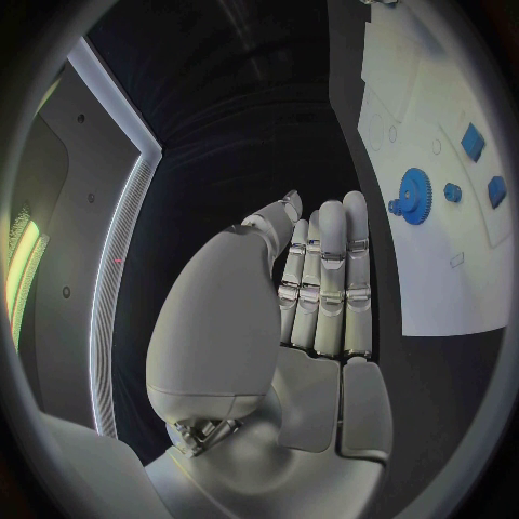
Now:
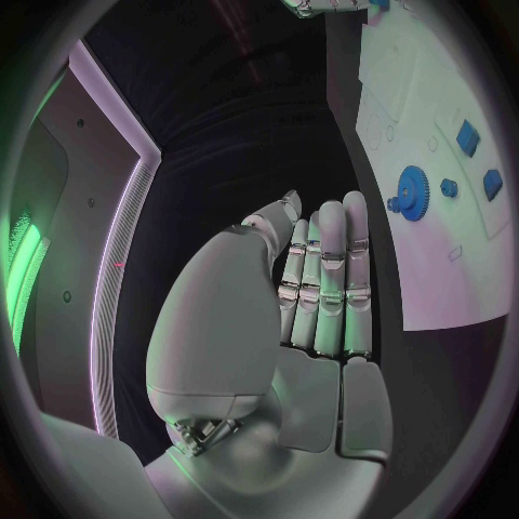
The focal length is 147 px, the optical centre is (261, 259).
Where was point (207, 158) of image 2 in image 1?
[207, 155]
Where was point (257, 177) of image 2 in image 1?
[258, 175]
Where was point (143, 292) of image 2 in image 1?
[142, 289]
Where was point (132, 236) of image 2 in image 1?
[132, 232]
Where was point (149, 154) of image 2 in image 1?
[150, 150]
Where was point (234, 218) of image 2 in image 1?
[234, 216]
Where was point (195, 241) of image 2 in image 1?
[194, 238]
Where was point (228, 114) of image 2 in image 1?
[229, 111]
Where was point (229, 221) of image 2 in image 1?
[230, 219]
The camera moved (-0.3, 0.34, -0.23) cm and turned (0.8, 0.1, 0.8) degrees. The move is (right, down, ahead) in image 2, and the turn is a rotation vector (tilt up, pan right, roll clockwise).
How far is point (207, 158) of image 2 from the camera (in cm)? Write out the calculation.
In image 1: (207, 155)
Lens distortion: too large to triangulate
Depth by eye: about 108.0 cm
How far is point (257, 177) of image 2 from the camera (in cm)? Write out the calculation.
In image 1: (258, 175)
Lens distortion: too large to triangulate
Depth by eye: about 85.0 cm
